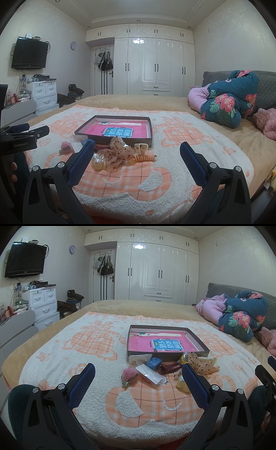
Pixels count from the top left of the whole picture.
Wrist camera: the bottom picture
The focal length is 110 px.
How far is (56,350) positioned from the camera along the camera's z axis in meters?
0.315

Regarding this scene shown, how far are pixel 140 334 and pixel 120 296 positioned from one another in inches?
97.20

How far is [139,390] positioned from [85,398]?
4.89 inches

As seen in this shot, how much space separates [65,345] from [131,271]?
267.6cm

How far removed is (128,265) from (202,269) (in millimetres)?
2065

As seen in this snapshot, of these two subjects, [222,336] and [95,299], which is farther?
[95,299]

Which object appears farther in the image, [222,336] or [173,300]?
[173,300]

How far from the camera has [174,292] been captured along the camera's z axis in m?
2.649

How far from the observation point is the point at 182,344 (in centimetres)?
43.7

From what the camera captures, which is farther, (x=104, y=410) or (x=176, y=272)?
(x=176, y=272)

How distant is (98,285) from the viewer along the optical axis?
9.839ft

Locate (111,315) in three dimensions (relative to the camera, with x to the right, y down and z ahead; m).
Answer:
(-0.203, -0.162, 0.794)

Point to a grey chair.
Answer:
(16, 333)

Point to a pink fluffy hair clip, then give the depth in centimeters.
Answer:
(129,375), 23.5 centimeters

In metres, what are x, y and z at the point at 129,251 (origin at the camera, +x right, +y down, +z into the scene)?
(-0.221, -2.223, 2.153)

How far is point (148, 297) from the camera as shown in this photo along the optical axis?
2.722 meters

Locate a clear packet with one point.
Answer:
(149, 375)

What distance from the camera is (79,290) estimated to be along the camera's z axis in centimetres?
245.3

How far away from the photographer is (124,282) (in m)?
2.530

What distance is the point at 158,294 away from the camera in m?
2.680

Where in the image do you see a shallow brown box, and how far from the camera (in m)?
(198,344), 0.410 m
